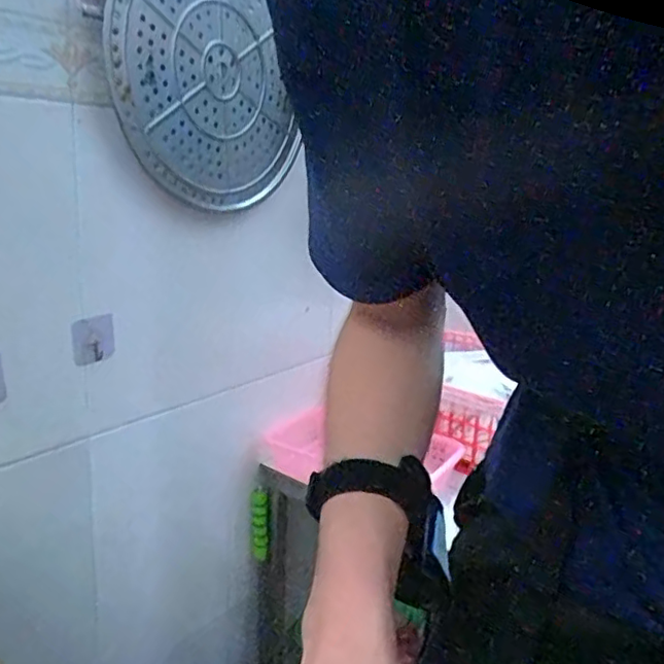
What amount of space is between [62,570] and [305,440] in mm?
451

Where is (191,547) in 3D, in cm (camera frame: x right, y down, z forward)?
(-21.9, 33.2, 95.7)

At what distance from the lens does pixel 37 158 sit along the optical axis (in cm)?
64.7

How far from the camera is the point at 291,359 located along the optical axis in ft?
3.491

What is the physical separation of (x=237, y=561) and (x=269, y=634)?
160 millimetres

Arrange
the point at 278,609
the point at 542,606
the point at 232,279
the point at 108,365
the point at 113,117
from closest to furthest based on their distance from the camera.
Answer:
the point at 542,606 → the point at 113,117 → the point at 108,365 → the point at 232,279 → the point at 278,609

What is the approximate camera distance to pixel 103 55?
2.179 ft

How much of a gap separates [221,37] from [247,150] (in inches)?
5.90

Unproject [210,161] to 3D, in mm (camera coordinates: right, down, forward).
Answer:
(-164, -229, 814)

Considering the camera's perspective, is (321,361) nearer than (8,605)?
No

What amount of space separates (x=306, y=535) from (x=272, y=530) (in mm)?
74

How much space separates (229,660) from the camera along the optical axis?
1026 mm

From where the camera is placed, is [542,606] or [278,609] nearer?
[542,606]

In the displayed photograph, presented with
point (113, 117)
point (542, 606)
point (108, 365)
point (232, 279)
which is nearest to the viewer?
point (542, 606)

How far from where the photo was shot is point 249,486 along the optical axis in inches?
40.46

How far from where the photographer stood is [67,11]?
635 mm

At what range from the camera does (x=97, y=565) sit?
0.829m

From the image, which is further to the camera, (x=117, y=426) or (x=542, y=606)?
(x=117, y=426)

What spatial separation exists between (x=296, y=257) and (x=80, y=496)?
1.658 feet

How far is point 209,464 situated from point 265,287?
294mm

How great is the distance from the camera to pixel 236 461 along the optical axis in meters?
1.003

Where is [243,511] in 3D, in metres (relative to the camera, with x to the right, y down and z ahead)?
(-0.148, 0.294, 1.022)

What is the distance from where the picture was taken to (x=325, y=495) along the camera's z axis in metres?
0.367
